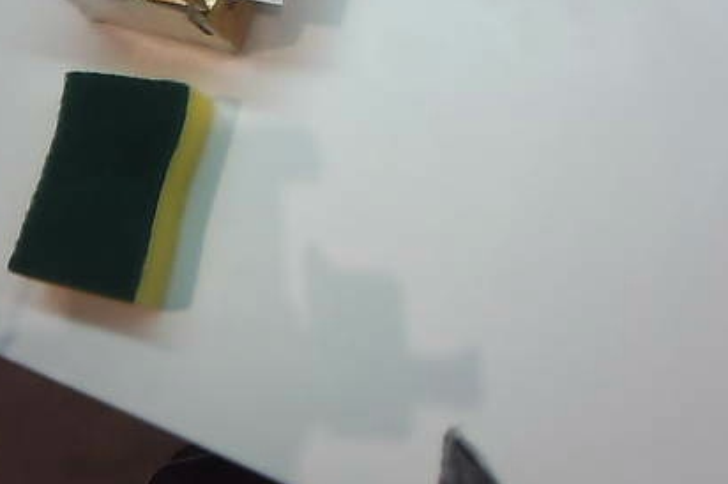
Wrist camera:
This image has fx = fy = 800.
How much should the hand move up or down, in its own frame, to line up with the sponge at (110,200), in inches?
For the arm to point straight at the sponge at (110,200), its up/down shift in the gripper frame is 5.4 in down.

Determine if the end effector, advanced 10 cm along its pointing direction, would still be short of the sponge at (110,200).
yes

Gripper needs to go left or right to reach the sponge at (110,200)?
I'm going with left.

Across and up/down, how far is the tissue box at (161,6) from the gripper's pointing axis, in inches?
It's 2.2 in to the left and 2.3 in down.

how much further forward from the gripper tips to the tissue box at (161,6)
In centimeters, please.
Around 27.2 cm forward.

